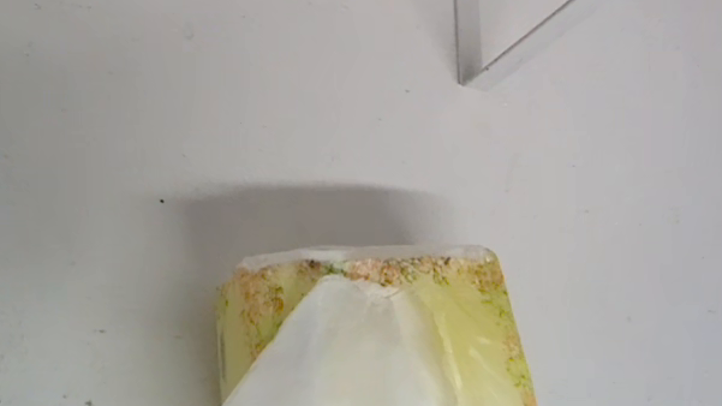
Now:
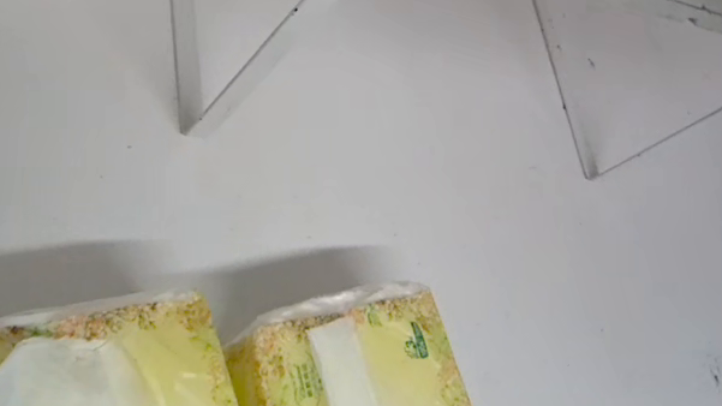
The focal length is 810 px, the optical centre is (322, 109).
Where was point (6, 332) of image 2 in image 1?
[305, 265]
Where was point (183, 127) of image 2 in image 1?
[462, 78]
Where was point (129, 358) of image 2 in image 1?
[423, 312]
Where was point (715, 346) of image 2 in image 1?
out of view
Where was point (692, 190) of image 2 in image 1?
out of view
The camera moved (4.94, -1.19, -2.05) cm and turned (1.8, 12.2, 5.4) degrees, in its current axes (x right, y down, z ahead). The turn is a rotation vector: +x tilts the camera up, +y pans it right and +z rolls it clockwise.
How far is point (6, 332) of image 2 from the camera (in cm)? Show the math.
Match in image 1: (305, 265)
Lens distortion: small, but non-square pixels can throw off triangulation
Depth ≈ 26.3 cm
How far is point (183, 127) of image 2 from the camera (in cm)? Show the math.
Match in image 1: (462, 78)
Lens distortion: small
Corrected for the turn = (462, 78) rotated by (-1.8, -12.2, -5.4) degrees = (286, 99)
Parallax in x = 286 - 183 = 103 px
Pixels from centre = 286 - 322 = -36 px
Depth = (focal length * move right - pixels from centre * move ahead) / parallax = (810 * 4.94 - (-36) * (-2.05)) / 103 = (4001.4 - 73.8) / 103 = 3927.6 / 103 = 38.1 cm
